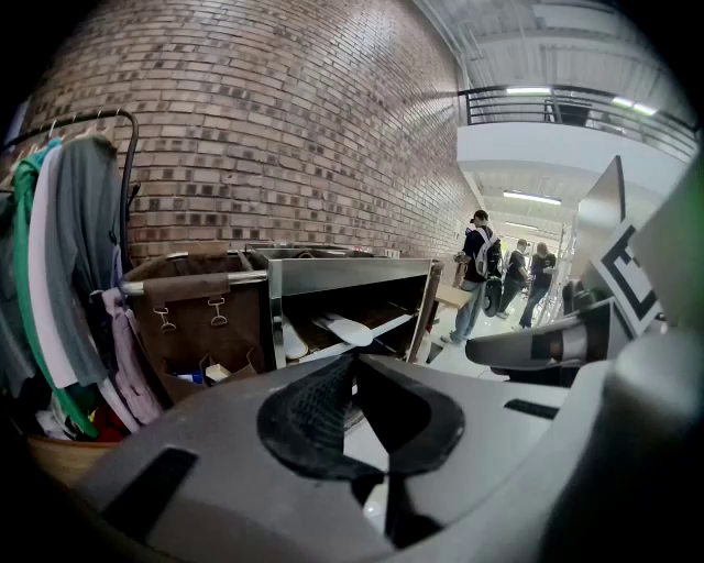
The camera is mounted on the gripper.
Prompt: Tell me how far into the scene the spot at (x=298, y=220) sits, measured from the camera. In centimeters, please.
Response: 81.2

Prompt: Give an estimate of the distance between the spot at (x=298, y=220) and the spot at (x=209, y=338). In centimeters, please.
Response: 69.4

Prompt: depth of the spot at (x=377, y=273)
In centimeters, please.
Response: 51.7

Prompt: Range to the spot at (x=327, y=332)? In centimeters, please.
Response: 60.5

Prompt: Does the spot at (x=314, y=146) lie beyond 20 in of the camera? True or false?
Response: True.

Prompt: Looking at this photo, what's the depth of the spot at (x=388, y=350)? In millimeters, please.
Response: 1023

